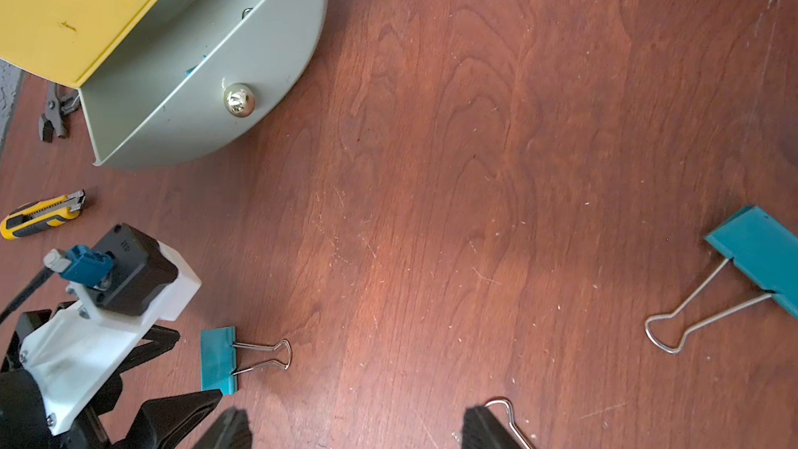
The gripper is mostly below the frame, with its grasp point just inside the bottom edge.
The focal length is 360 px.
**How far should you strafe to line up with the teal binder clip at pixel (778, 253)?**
Right: 0.211 meters

